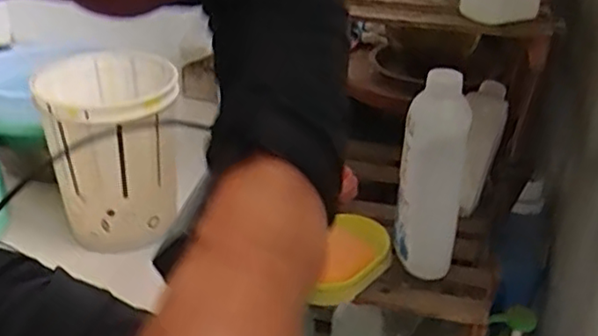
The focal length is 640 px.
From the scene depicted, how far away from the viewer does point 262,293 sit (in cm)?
25.5

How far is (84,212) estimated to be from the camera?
1.096 meters

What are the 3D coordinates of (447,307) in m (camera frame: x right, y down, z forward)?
(0.131, 0.123, 0.565)

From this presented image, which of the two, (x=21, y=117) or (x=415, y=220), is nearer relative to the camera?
(x=415, y=220)

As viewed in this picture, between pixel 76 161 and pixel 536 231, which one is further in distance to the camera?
pixel 76 161

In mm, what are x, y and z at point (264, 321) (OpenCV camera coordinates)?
(-14, 61, 253)

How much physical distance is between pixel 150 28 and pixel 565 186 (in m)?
0.821

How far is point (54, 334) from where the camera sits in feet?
1.463

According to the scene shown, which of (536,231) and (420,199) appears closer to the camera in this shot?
(420,199)

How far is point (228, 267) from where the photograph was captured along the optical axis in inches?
10.03

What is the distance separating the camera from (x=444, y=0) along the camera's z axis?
62.7 cm

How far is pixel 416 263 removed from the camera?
589mm

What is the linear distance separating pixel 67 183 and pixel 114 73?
0.760ft

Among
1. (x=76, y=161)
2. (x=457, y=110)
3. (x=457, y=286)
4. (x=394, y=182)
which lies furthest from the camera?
(x=76, y=161)

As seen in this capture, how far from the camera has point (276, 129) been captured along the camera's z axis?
0.945 ft

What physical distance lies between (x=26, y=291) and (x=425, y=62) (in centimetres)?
57.7

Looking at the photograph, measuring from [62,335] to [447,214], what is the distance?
1.032 ft

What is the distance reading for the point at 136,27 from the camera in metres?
1.242

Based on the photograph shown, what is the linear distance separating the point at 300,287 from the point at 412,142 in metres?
0.304

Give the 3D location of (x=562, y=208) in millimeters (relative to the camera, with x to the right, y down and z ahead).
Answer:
(391, 59, 949)

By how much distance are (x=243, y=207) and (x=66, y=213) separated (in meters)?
0.967

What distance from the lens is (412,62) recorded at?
871mm

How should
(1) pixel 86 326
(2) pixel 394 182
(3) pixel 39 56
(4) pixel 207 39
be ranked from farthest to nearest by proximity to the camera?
(4) pixel 207 39
(3) pixel 39 56
(2) pixel 394 182
(1) pixel 86 326
